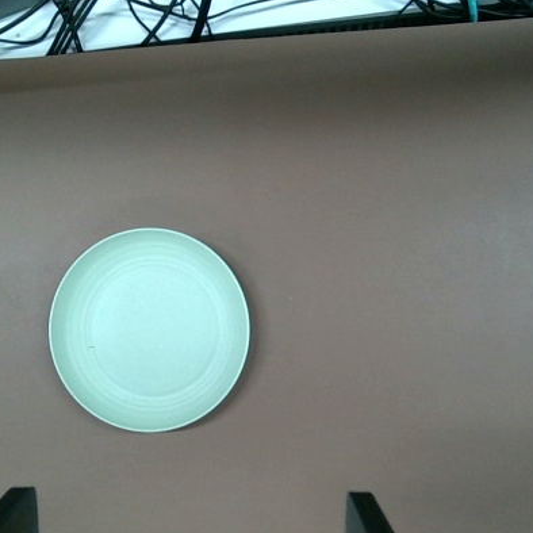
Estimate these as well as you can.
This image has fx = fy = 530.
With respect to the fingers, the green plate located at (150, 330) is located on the left.
